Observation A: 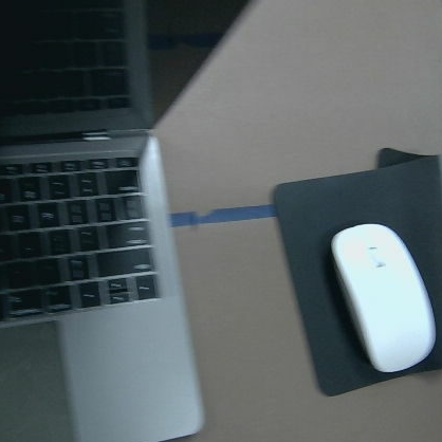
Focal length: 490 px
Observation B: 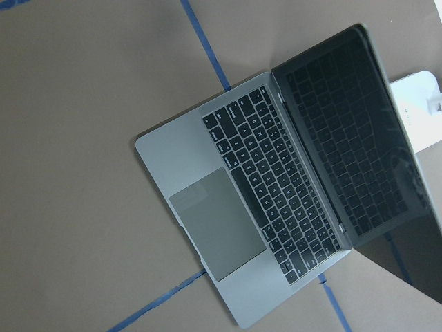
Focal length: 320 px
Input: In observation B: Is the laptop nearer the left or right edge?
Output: Right.
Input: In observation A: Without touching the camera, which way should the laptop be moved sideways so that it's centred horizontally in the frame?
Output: Right.
